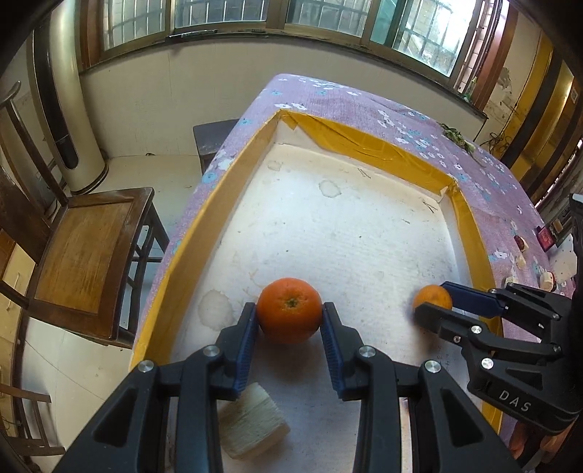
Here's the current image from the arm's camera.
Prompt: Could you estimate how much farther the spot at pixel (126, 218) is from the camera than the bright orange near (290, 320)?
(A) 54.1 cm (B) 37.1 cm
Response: (B)

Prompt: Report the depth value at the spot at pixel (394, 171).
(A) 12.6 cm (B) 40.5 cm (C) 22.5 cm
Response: (C)

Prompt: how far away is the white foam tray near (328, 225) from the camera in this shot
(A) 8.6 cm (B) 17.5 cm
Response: (B)

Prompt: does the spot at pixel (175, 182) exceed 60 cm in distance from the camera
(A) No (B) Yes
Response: (B)

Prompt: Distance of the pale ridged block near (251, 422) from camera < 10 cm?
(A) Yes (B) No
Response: (A)

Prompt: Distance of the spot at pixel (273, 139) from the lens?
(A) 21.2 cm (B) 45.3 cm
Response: (A)

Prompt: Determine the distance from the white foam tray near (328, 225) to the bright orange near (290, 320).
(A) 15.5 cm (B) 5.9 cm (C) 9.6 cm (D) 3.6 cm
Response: (C)

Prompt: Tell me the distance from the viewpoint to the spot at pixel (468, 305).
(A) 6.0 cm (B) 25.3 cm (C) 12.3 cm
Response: (C)

